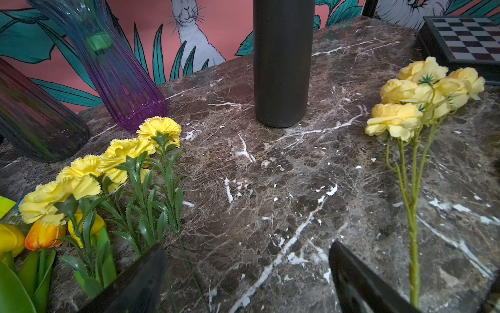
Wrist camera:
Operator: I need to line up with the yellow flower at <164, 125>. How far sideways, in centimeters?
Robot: 13.6 left
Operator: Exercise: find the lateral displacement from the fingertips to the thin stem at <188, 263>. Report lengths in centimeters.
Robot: 6.7 left
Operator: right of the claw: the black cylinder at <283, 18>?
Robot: yes
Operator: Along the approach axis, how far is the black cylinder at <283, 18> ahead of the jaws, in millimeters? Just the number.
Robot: 197
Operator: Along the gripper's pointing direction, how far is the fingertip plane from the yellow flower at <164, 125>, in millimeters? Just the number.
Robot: 218
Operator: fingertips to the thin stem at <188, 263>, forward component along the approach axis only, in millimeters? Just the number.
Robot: 66
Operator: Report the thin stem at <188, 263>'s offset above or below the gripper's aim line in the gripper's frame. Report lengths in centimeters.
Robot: 11.5 down
